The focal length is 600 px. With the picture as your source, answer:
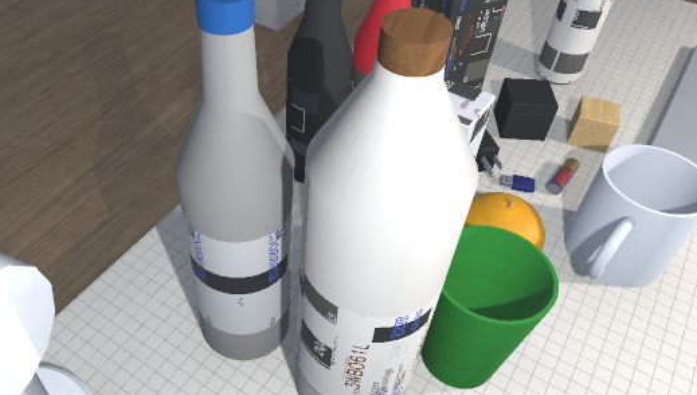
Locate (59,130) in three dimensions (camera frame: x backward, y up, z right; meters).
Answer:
(-1.729, 0.203, -0.874)

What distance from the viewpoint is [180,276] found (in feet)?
1.749

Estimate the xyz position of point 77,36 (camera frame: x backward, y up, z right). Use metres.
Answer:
(-2.090, 0.589, -0.988)

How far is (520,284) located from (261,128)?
238 mm

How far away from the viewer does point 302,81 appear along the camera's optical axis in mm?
541

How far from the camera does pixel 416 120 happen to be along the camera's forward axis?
27.1 cm

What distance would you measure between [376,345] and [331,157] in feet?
0.431

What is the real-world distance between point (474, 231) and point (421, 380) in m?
0.129

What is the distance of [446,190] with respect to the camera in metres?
0.289

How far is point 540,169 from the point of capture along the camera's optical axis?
676mm

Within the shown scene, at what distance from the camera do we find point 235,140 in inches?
13.19

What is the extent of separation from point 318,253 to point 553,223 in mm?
366

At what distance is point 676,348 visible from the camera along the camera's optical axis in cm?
53.5

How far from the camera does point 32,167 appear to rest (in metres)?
1.614
